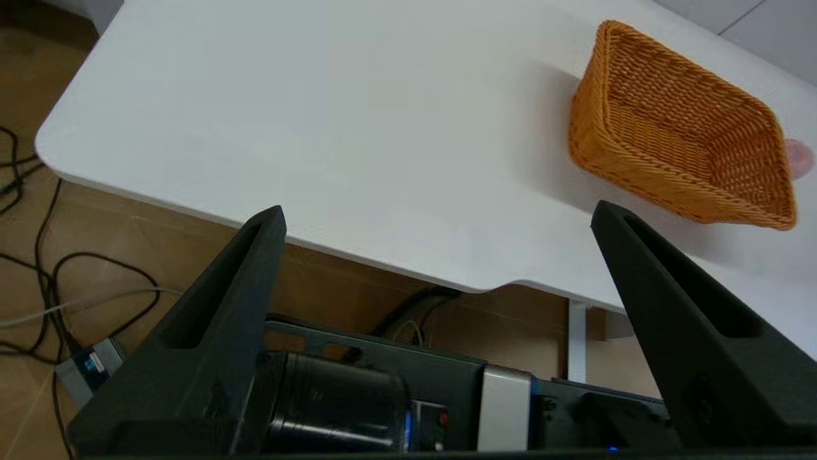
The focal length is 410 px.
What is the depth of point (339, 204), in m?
0.38
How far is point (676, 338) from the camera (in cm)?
8.6
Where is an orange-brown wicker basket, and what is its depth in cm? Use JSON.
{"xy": [680, 127], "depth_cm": 57.1}
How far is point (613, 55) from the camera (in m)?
0.50
